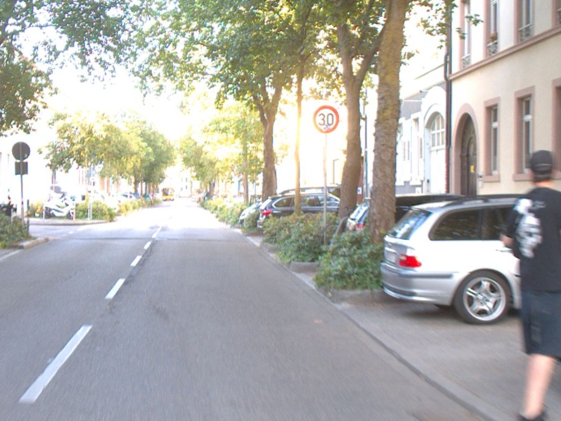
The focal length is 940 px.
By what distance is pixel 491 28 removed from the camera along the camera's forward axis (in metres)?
28.1

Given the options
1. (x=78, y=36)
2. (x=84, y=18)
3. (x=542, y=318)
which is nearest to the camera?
(x=542, y=318)

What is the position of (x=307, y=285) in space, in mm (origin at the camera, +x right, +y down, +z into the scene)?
(479, 1287, 16974)

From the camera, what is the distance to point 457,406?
7674mm

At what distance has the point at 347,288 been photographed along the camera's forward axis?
13.8 metres

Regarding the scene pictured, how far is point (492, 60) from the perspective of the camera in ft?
89.3

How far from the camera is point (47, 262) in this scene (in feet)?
70.1

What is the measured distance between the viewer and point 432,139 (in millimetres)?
35064

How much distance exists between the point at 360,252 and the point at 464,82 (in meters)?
17.3

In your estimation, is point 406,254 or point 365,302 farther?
point 365,302

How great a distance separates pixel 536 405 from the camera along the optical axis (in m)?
6.52

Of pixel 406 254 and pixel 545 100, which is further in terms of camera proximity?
pixel 545 100

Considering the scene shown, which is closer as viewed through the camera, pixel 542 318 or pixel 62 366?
pixel 542 318

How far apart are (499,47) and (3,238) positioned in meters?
14.7

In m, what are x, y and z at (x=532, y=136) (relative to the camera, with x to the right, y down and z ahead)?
(6.53, -1.85, 25.07)

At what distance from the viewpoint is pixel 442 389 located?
26.9 ft

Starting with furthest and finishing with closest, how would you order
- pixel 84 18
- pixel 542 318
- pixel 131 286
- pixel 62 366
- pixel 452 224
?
pixel 84 18 → pixel 131 286 → pixel 452 224 → pixel 62 366 → pixel 542 318

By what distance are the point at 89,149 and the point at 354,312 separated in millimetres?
42758

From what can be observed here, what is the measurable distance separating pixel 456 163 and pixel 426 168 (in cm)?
378

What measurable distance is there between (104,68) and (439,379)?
2328cm

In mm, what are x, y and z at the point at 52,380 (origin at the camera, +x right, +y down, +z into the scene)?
(-1909, 1359, 7760)

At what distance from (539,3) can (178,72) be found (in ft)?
61.2

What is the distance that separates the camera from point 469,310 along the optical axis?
11.3 metres
